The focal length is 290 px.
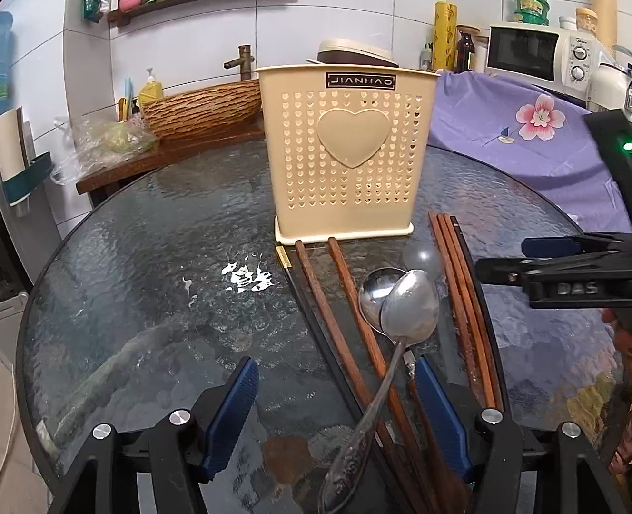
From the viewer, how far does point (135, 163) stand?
0.64 metres

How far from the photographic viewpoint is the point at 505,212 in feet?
1.08

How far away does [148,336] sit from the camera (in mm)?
184

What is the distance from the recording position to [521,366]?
149 millimetres

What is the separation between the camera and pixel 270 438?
0.13 meters

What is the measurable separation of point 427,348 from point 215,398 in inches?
5.29

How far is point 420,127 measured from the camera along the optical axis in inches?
8.38

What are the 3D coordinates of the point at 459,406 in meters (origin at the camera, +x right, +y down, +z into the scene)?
(0.044, 0.046, 0.074)

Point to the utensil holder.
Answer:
(345, 153)

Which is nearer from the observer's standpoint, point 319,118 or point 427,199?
point 319,118

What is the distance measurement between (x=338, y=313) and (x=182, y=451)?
0.489 ft

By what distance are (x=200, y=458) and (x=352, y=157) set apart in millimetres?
218

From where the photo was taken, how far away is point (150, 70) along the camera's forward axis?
2.628 ft

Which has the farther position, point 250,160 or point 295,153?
point 250,160

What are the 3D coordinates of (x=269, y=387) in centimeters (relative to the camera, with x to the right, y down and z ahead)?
(-2.7, 7.3, 15.3)

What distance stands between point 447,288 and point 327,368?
11.5cm

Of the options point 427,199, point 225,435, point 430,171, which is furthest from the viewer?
point 430,171

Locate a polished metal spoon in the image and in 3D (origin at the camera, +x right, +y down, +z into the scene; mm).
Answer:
[405,315], at (55, 35, 171)

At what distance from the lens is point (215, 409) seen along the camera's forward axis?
0.256 feet
